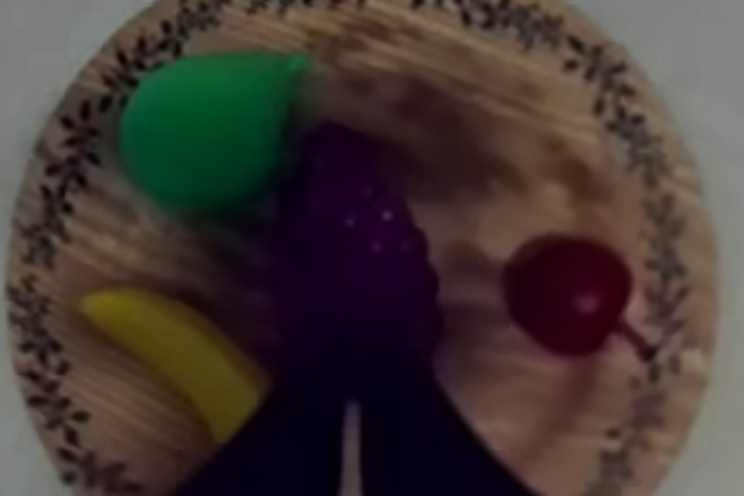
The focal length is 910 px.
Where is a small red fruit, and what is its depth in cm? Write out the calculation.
Position in the image: (569, 288)
Opposite edges: (577, 356), (583, 240)
Size in the image = sqrt((583 - 577)**2 + (356 - 240)**2) = 116 px
Real size ~ 4.5 cm
Depth = focal length * real size / size in the image = 910 * 4.5 / 116 = 35.3 cm
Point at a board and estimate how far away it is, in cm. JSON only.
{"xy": [511, 91], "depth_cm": 38.9}
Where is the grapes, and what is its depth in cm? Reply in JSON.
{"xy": [360, 246], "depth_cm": 33.1}
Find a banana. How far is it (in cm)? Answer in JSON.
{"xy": [177, 360], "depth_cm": 33.5}
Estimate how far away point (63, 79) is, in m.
0.40
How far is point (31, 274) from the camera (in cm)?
36.9
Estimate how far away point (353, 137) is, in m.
0.39
